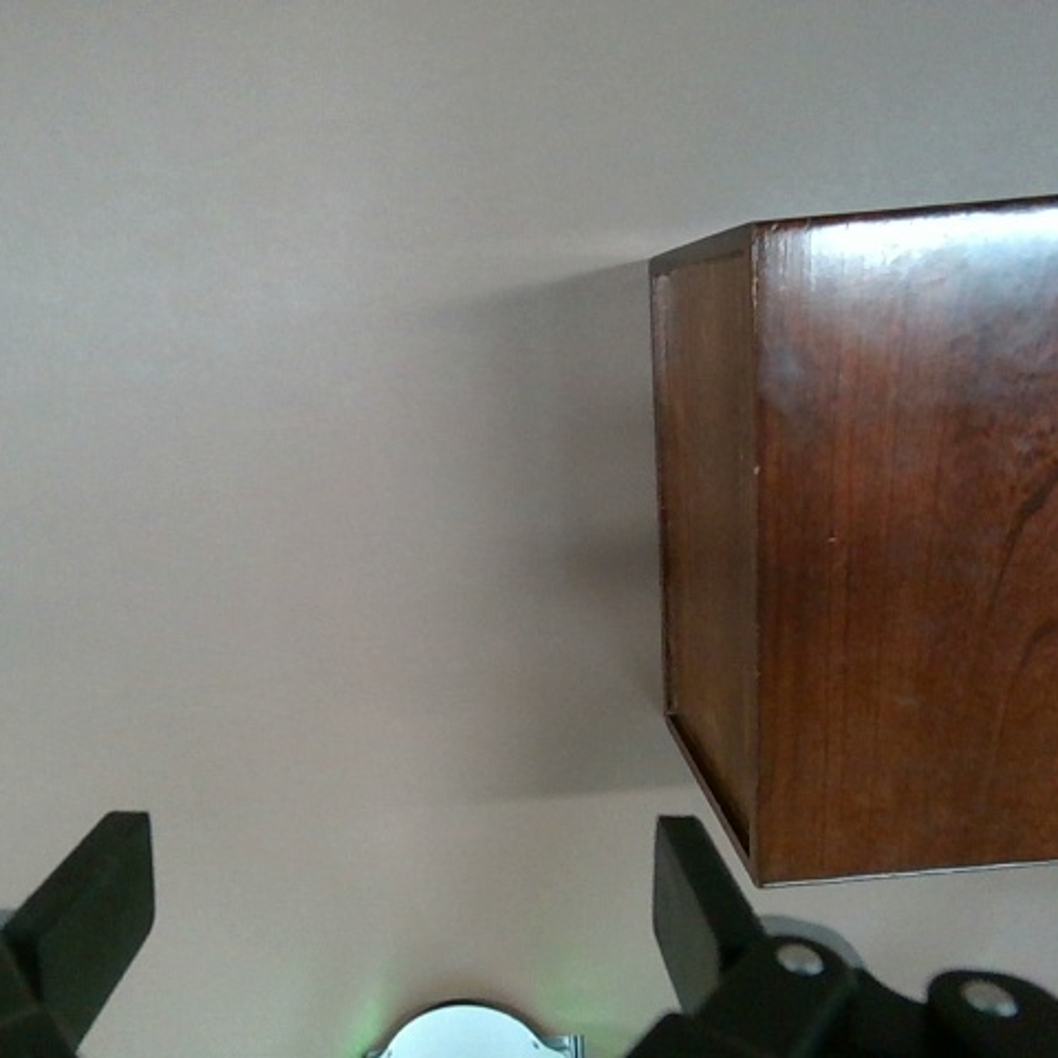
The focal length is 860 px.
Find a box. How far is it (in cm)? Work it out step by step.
Location: (933, 532)
Opposite edges: (901, 211), (923, 870)
Apparent span = sqrt((923 - 901)**2 + (870 - 211)**2) = 659 px
True span ~ 34.5 cm
Depth = focal length * true span / apparent span = 860 * 34.5 / 659 = 45.0 cm
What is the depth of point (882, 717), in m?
0.45
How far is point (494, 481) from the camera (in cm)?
63.2
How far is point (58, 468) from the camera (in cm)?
63.0
